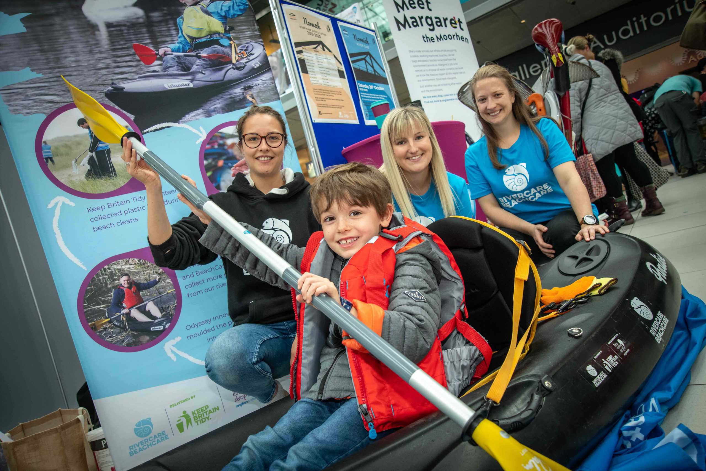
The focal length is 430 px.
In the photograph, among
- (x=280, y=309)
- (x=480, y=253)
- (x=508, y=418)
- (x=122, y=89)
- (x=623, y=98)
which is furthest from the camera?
(x=623, y=98)

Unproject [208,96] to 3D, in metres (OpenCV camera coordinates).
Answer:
(-0.69, -0.66, 2.06)

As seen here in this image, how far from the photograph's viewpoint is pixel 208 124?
2.04 metres

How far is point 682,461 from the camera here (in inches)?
34.8

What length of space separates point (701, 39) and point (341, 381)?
2346 mm

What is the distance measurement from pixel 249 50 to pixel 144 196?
915mm

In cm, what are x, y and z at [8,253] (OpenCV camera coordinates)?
(-187, 10, 234)

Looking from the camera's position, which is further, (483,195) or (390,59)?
(390,59)

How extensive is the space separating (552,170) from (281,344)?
4.54ft

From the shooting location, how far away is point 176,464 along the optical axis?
4.43 feet

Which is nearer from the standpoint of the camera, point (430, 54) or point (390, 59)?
point (430, 54)

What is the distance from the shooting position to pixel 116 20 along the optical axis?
73.9 inches

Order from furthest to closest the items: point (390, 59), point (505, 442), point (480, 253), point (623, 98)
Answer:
point (390, 59)
point (623, 98)
point (480, 253)
point (505, 442)

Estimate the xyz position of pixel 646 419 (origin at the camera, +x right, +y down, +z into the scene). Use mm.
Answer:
(746, 469, 1098)

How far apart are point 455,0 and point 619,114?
174cm

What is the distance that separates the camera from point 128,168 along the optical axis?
147 cm

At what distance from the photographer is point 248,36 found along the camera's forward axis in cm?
220

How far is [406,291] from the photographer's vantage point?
1061 mm

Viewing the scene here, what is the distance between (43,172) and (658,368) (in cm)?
231

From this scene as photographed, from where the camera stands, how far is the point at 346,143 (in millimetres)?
2541

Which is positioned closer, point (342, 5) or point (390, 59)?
point (342, 5)

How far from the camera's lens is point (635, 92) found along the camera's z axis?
7.94 m

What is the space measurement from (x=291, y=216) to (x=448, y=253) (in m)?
0.69
